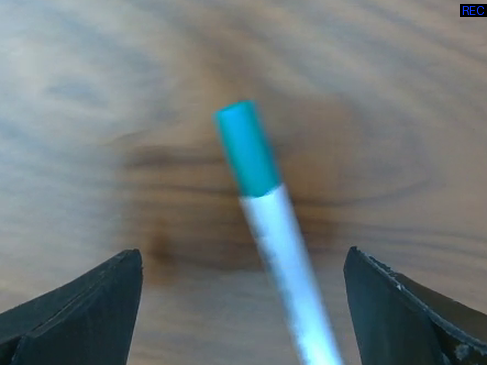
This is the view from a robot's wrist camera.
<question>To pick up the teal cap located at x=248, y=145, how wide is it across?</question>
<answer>1.4cm</answer>
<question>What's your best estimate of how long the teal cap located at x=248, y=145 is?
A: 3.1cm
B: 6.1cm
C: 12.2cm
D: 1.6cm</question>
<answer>A</answer>
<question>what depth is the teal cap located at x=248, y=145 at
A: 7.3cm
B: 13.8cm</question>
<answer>B</answer>
